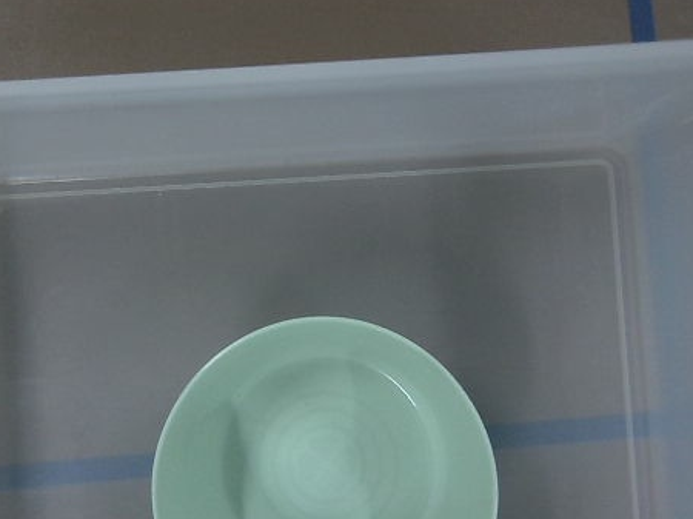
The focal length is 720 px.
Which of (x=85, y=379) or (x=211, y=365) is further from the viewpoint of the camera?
(x=85, y=379)

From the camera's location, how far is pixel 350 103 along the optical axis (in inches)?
9.05

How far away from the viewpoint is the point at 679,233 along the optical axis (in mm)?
272

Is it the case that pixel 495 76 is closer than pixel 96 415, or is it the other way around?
pixel 495 76

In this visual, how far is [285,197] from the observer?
11.73 inches

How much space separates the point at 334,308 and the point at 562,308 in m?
0.094

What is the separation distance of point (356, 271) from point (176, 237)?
0.077 metres

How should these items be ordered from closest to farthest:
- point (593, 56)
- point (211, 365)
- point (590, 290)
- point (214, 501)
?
point (593, 56) → point (211, 365) → point (214, 501) → point (590, 290)

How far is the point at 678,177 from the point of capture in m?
0.269

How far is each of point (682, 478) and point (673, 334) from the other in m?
0.058

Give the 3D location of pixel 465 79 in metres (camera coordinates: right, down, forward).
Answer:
(0.035, -0.053, 0.215)

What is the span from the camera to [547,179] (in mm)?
303

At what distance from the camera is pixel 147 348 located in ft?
0.964

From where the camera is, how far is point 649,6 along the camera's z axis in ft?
1.016

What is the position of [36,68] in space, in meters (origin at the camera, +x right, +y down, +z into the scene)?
(-0.131, -0.081, 0.296)

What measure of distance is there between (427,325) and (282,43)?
133mm

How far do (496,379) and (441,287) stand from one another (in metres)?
0.044

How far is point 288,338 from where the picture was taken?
269 mm

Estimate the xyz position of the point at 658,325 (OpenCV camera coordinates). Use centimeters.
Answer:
(12.3, 2.6, 29.1)

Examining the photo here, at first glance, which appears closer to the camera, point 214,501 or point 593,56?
point 593,56

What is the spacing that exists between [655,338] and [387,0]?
0.579ft

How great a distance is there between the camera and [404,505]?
29.2 centimetres

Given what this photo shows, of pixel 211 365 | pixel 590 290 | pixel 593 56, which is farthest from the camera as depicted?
pixel 590 290
